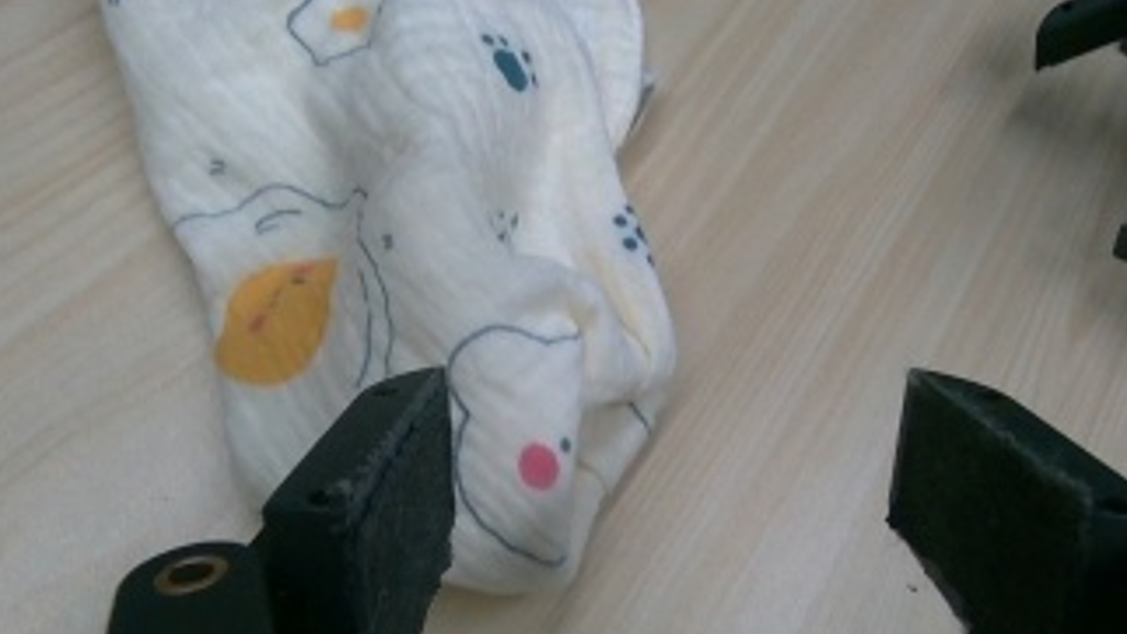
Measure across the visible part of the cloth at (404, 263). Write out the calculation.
Actual span: about 10.3 cm
Edges: (198, 285), (644, 239)
Span in pixels = sqrt((644 - 198)^2 + (285 - 239)^2) = 448 px
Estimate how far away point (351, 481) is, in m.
0.072
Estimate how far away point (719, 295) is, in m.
0.221
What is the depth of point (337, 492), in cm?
7.0
